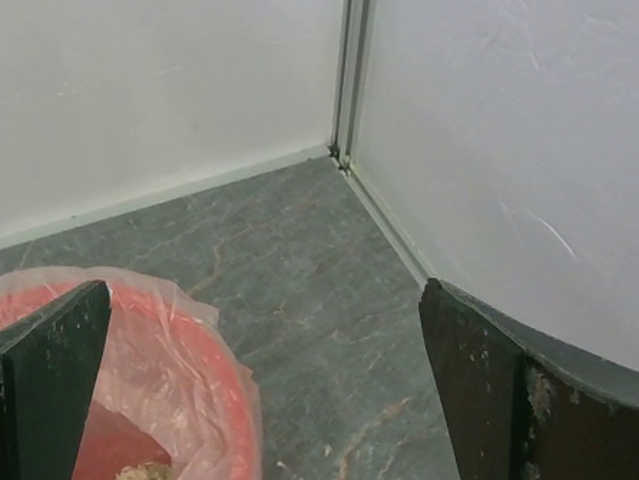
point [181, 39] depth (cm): 62
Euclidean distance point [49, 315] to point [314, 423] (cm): 48
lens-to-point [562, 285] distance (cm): 53
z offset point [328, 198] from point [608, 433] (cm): 69
